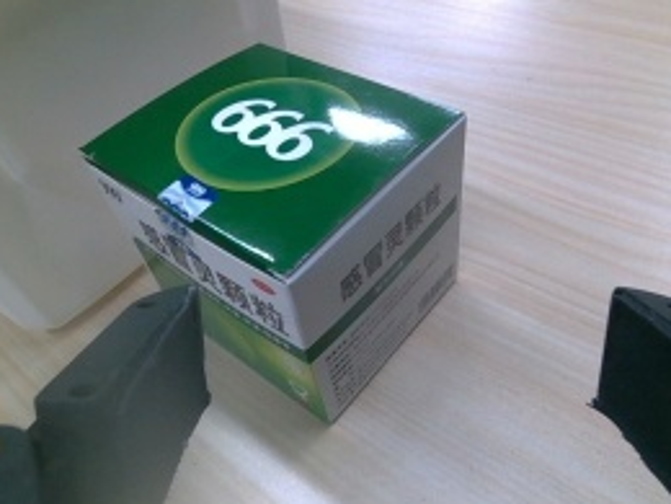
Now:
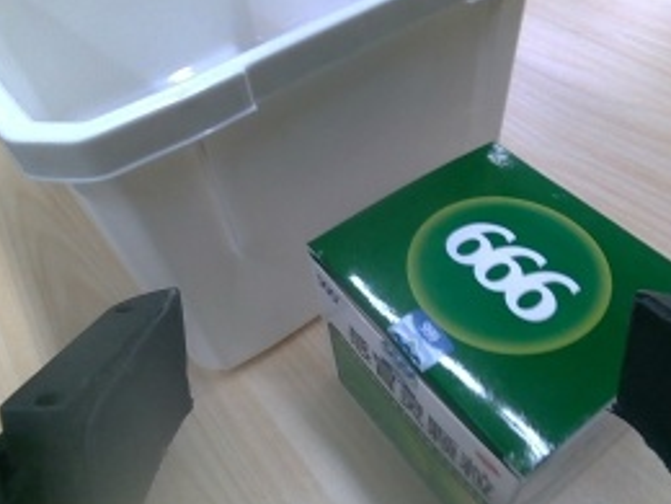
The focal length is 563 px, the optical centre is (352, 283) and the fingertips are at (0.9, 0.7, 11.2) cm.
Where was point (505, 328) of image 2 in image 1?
[266, 171]
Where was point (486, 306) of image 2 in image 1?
[249, 159]
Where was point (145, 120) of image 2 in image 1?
out of view
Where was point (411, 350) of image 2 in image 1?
[180, 207]
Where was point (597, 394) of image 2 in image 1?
[350, 202]
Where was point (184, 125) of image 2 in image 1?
out of view
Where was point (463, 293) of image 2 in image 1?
[228, 154]
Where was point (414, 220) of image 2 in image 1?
[182, 111]
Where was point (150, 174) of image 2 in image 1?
out of view
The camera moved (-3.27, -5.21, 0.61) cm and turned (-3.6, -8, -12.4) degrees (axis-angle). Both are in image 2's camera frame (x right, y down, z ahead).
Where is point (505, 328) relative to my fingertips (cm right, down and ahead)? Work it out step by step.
In image 1: (266, 171)
Lens distortion: small
Corrected for the turn = (266, 171) rotated by (3.6, 8, 12.4) degrees = (374, 127)
Parallax in y = 127 - 328 = -201 px
Pixels from centre = 127 - 283 = -156 px
Depth = (focal length · move down - pixels from centre · move ahead) / parallax = (563 · (-5.21) - (-156) · 0.61) / (-201) = (-2933.23 - (-95.16)) / (-201) = -2838.07 / (-201) = 14.1 cm
Right of the camera = (x - centre x) · depth / focal length = (505 - 352) · 14.1 / 563 = 3.8 cm
Down from the camera = (y - centre y) · depth / focal length = (328 - 283) · 14.1 / 563 = 1.1 cm
From the fingertips = (right, down, depth) - fingertips = (3.8, 1.1, 14.1) - (0.9, 0.7, 11.2) = (2.9, 0.4, 2.9) cm
Would the fingertips close on that exact spot? no
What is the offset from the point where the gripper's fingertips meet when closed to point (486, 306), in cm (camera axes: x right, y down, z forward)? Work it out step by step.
In image 1: (249, 159)
Lens distortion: small
Corrected for the turn = (249, 159) rotated by (3.6, 8, 12.4) degrees = (360, 112)
Parallax in y = 112 - 306 = -194 px
Pixels from centre = 112 - 283 = -171 px
Depth = (focal length · move down - pixels from centre · move ahead) / parallax = (563 · (-5.21) - (-171) · 0.61) / (-194) = (-2933.23 - (-104.31)) / (-194) = -2828.92 / (-194) = 14.6 cm
Right of the camera = (x - centre x) · depth / focal length = (486 - 352) · 14.6 / 563 = 3.5 cm
Down from the camera = (y - centre y) · depth / focal length = (306 - 283) · 14.6 / 563 = 0.6 cm
From the fingertips = (right, down, depth) - fingertips = (3.5, 0.6, 14.6) - (0.9, 0.7, 11.2) = (2.6, -0.1, 3.4) cm
Would the fingertips close on that exact spot? no
